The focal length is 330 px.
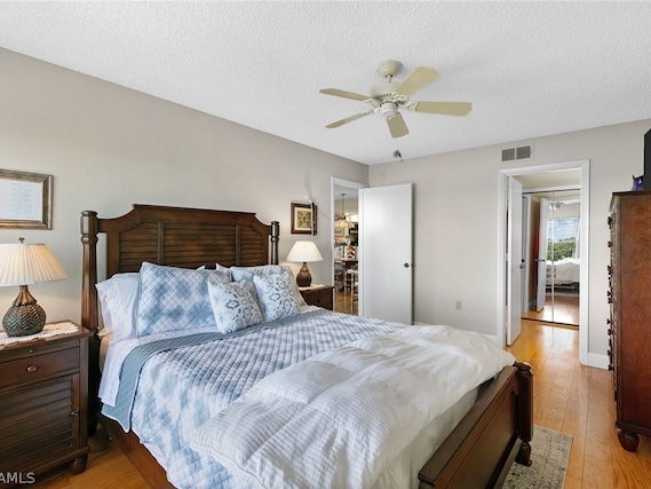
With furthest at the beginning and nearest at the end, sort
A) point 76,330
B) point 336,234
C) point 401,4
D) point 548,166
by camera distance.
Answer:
1. point 336,234
2. point 548,166
3. point 76,330
4. point 401,4

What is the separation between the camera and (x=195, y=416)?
134 cm

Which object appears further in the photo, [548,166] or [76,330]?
[548,166]

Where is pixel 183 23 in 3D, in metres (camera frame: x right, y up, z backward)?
(-0.79, 1.22, -1.82)

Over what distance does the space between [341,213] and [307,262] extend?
523 cm

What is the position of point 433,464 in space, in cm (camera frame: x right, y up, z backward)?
(33, -68, -103)

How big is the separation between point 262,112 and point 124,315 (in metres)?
2.05

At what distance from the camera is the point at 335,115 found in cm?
311

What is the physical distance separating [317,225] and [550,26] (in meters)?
2.95

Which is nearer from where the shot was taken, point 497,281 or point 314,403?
point 314,403

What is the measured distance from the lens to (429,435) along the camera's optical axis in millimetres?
1242

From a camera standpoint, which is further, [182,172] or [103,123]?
[182,172]

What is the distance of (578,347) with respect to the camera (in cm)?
415

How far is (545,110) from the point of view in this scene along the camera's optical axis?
3.06 m

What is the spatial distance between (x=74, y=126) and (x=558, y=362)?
5.01 metres

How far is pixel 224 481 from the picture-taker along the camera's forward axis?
1068mm

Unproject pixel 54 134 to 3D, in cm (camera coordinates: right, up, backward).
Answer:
(-186, 75, -224)

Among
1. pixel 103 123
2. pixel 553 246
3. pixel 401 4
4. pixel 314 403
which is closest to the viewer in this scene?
pixel 314 403

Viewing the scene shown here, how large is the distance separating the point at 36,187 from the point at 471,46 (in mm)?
2925

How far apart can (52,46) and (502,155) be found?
4365mm

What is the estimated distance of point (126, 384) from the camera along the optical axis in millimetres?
1800

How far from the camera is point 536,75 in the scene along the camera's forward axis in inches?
94.3

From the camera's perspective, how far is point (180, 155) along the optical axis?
9.58 ft
